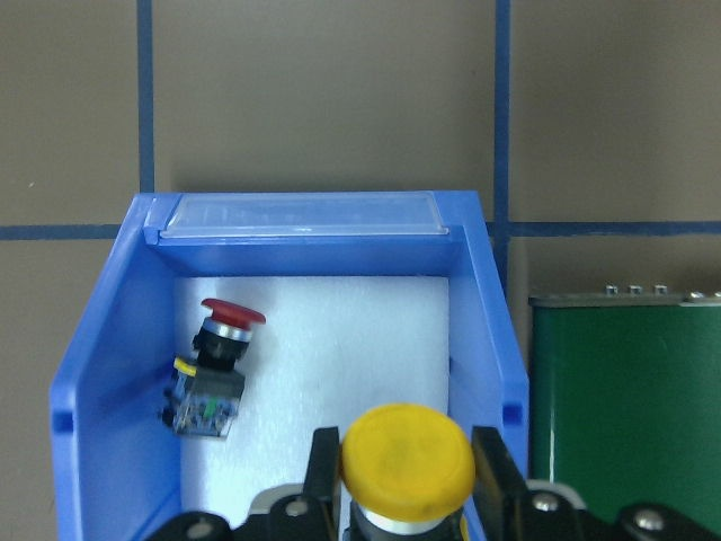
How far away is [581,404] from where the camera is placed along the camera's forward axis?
29.8 cm

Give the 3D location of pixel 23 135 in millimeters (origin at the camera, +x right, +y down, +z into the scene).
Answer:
(-231, -90, 350)

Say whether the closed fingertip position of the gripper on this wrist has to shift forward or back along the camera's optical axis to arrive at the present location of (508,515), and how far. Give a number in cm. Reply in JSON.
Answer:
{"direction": "back", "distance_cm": 4.5}

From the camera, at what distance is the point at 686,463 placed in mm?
301

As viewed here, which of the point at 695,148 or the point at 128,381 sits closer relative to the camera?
the point at 128,381

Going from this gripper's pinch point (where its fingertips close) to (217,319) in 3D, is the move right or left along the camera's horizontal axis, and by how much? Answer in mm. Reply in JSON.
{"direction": "left", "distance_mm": 96}

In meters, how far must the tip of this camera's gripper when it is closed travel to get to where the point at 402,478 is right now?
0.028

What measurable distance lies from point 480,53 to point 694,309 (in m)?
0.211

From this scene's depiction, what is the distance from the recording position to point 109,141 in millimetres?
351

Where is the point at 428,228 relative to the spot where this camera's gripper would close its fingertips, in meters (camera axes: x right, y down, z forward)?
(0.024, -0.082, 0.132)

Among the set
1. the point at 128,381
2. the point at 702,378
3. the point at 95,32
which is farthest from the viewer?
the point at 95,32

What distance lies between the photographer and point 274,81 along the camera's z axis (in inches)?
13.90

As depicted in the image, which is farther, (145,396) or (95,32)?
(95,32)

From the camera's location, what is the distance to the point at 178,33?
0.351 meters

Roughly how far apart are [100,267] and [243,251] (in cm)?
12.3

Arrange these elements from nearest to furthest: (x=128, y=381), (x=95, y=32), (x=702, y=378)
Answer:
(x=128, y=381) < (x=702, y=378) < (x=95, y=32)

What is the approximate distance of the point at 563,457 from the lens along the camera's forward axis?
29.9 centimetres

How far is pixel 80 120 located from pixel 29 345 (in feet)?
0.516

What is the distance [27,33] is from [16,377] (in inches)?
9.18

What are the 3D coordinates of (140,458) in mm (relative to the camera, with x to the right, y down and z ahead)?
(-124, 104, 287)

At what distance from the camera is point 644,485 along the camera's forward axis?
0.987 ft

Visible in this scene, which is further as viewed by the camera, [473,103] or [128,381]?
[473,103]

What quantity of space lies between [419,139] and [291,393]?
19.0 cm

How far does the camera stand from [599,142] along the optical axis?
36.0cm

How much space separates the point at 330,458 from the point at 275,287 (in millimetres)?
203

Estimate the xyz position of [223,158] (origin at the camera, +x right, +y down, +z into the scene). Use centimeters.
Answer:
(-9.6, -7.5, 35.4)

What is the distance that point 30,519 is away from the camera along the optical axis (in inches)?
14.12
